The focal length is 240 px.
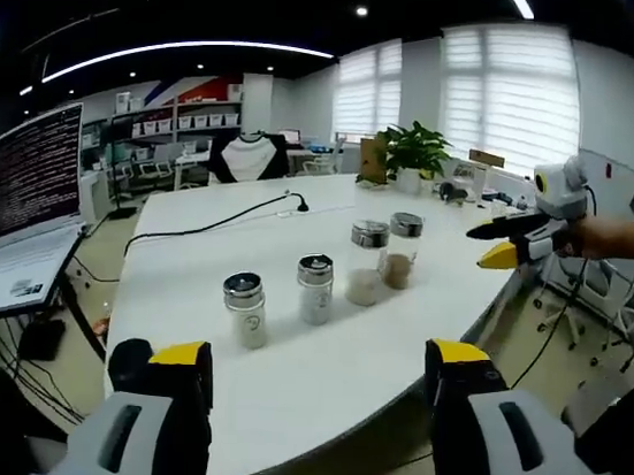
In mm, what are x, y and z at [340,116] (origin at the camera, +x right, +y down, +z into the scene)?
(408, -2182, 3987)

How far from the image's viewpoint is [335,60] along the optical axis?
12.155ft

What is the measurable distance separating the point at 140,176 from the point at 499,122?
5.288 m

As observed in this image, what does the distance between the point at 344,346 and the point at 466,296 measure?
260 mm

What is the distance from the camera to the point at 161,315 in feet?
0.984

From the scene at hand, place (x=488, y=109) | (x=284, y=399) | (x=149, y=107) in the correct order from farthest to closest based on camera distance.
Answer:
(x=149, y=107)
(x=488, y=109)
(x=284, y=399)

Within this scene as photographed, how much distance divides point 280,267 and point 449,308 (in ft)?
1.038

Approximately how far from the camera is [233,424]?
173 mm

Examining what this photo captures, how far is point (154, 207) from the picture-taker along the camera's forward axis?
0.793m

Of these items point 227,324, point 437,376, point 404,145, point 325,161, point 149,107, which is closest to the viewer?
point 437,376

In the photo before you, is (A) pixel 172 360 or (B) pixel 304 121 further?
(B) pixel 304 121

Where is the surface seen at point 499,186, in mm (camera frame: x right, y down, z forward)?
(1794, -501, 1847)

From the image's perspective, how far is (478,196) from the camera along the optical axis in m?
1.142

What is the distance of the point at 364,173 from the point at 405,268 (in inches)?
38.33

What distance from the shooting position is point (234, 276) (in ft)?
0.858

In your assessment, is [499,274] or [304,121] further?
[304,121]

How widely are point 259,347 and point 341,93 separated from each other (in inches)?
176.62

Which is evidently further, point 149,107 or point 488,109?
point 149,107

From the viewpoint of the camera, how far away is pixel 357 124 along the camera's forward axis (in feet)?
11.985

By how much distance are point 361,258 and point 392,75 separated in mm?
3559

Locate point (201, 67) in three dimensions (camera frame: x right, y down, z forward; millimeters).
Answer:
(-2382, -3496, 3653)

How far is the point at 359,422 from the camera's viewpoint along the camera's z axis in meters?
0.185

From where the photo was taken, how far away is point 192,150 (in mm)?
3727
